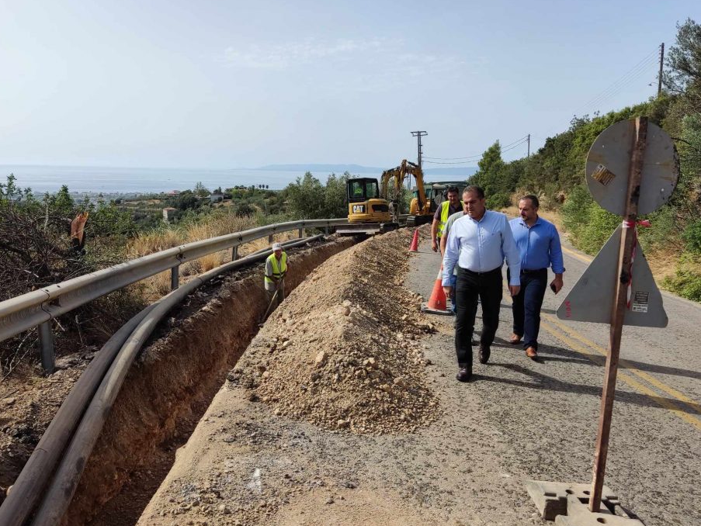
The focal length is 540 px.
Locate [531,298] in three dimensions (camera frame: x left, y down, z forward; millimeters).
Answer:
(-2025, 396, 6115)

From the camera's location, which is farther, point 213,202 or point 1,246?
point 213,202

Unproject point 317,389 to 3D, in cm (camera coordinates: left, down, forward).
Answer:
(30, 112, 482)

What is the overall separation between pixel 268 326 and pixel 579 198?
19640mm

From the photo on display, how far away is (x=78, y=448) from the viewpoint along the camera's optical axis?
11.9ft

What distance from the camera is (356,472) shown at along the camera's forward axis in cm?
374

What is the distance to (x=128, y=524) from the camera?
4.20m

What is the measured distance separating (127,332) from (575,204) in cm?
2168

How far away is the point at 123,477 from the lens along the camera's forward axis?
14.9 feet

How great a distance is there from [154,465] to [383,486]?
2507mm

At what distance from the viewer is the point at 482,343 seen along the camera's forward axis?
581 cm

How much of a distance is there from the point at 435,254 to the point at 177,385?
36.3 feet

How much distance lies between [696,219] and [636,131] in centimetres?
1350

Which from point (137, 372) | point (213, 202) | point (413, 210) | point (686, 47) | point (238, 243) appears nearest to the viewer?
point (137, 372)

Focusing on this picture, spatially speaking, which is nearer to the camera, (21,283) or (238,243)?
(21,283)

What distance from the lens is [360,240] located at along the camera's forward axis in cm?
2236

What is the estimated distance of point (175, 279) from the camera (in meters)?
7.76

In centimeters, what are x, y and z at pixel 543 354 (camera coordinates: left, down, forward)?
(-226, 107, 641)

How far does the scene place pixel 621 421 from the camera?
466cm

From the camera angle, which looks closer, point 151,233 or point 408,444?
point 408,444

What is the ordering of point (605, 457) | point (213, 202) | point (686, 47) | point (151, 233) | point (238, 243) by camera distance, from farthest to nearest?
point (213, 202), point (686, 47), point (151, 233), point (238, 243), point (605, 457)

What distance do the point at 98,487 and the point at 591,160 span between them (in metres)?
4.20

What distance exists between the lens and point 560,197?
3690 cm
